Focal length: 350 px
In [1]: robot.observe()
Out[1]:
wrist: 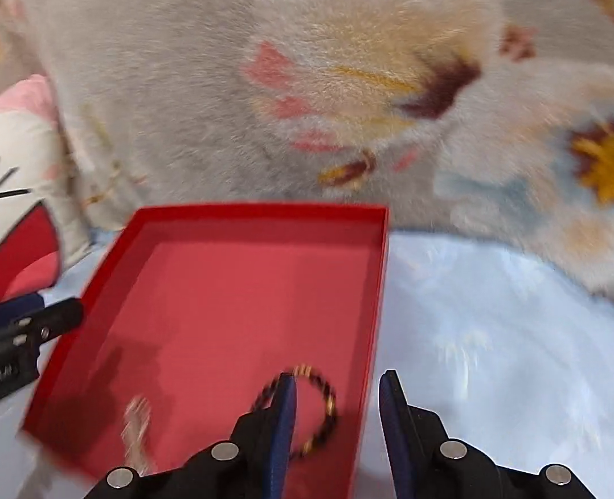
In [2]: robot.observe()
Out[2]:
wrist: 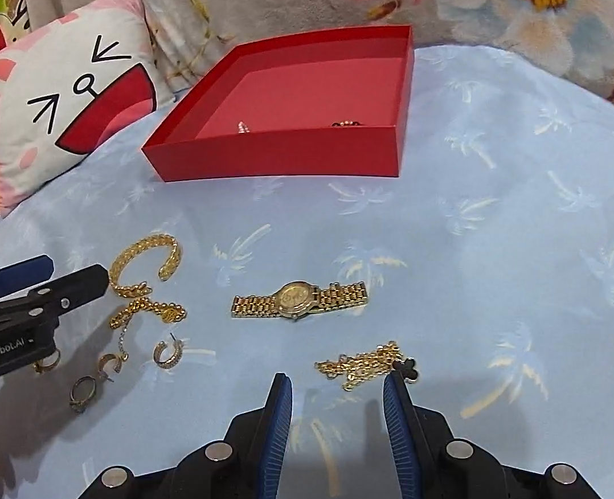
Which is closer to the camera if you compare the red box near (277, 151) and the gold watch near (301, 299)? The gold watch.
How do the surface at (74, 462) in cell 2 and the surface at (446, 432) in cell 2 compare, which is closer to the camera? The surface at (446, 432) in cell 2.
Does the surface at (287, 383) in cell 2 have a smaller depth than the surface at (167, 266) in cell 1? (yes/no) Yes.
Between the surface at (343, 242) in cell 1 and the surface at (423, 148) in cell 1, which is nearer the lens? The surface at (423, 148) in cell 1.
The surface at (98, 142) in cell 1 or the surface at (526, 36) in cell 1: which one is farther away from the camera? The surface at (98, 142) in cell 1.
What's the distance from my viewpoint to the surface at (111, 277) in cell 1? 29.1 centimetres.
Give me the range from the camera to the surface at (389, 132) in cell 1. 22.6 centimetres.
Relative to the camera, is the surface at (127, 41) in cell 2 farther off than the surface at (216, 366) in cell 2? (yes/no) Yes.
